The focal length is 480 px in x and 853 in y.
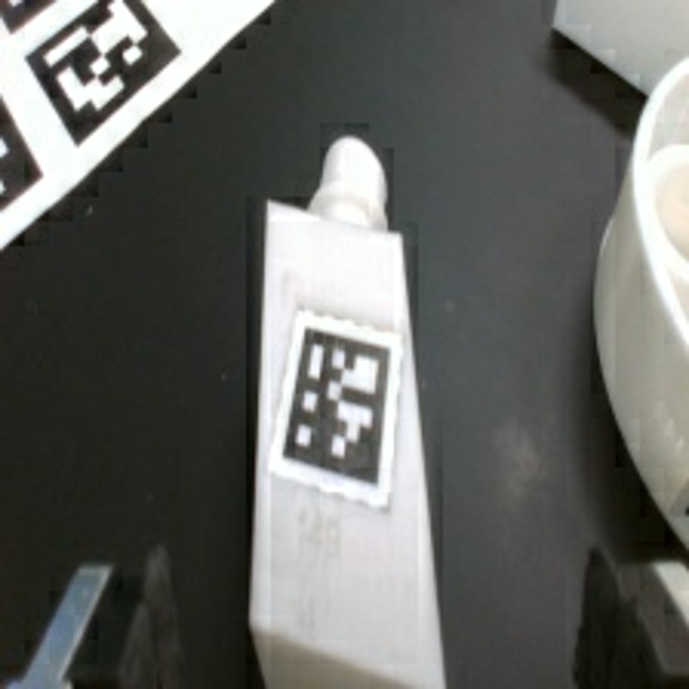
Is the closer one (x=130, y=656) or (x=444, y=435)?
(x=130, y=656)

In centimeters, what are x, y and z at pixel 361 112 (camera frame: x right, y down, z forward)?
(0.5, -5.1, 19.4)

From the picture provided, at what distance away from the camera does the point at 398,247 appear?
120mm

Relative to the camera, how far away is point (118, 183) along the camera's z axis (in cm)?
18.1

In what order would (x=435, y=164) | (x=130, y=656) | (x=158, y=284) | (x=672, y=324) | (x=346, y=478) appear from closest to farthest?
(x=130, y=656), (x=346, y=478), (x=672, y=324), (x=158, y=284), (x=435, y=164)

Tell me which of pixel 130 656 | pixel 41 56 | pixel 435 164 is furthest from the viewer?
pixel 41 56

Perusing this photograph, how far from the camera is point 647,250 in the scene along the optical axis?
0.416 feet

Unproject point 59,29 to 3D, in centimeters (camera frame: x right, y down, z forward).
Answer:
(-12.8, -7.7, 21.6)

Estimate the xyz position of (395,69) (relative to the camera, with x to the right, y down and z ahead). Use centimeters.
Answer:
(1.9, -6.4, 20.4)

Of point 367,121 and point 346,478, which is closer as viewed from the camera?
point 346,478

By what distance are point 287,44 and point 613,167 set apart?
13.4cm

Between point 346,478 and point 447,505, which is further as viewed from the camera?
point 447,505

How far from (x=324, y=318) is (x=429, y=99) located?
10.6 centimetres

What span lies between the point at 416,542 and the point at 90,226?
139mm

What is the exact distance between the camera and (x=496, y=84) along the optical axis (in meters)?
0.200

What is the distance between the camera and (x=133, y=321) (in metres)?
0.158

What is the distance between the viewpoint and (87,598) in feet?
0.239

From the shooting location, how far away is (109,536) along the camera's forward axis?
0.433ft

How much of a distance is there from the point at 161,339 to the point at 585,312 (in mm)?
137

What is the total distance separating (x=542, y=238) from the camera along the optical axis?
0.169m

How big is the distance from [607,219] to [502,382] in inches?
2.32

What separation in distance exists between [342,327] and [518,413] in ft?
0.206

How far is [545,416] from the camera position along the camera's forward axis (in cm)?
14.4
